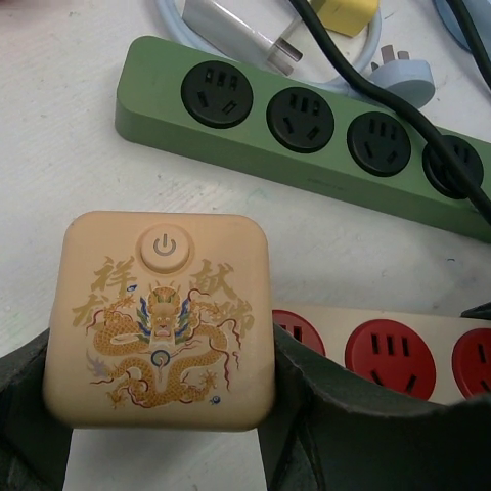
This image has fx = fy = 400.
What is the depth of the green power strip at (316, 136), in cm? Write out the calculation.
True size ≈ 5.2 cm
Opposite edges: (302, 188), (329, 92)
Apparent size = √((329 - 302)² + (188 - 92)²) = 100 px
Distance from the camera = focal length × true size / apparent size = 400 × 5.2 / 100 = 20.8 cm
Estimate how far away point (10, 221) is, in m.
0.194
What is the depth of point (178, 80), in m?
0.195
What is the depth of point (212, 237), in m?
0.107
